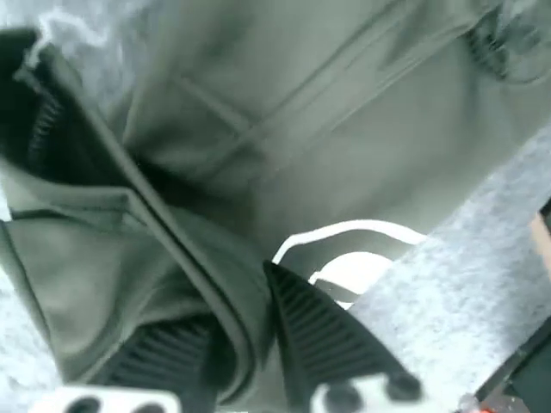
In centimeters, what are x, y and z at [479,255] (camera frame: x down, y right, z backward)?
(2.4, 10.3, -19.5)

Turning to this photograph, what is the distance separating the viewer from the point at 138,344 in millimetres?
90

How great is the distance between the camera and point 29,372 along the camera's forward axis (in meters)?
0.226

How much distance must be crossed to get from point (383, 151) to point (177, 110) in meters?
0.081

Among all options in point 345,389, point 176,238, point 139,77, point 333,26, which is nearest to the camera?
point 345,389

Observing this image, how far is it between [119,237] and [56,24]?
0.085 m

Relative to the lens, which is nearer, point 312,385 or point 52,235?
point 312,385

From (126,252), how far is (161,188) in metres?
0.035

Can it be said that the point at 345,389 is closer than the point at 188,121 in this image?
Yes

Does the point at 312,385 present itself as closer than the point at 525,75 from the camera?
Yes

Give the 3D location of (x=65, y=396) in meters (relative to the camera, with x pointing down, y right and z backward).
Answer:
(0.035, -0.039, -0.072)

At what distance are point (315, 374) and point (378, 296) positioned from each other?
132 mm

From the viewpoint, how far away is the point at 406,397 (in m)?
0.073

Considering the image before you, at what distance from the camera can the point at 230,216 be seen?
165mm

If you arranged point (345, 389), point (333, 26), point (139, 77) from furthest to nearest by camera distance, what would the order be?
point (139, 77) > point (333, 26) > point (345, 389)

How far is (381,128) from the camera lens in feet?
0.491

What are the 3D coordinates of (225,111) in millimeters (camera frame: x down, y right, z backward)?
(-36, -18, -145)

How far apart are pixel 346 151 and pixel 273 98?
36 millimetres

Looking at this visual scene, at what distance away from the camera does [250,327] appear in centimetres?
10.5

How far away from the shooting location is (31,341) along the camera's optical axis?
21.6cm

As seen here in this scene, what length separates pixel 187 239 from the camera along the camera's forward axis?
0.109m

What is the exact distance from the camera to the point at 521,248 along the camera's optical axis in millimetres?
193

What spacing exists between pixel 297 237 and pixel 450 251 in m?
0.082
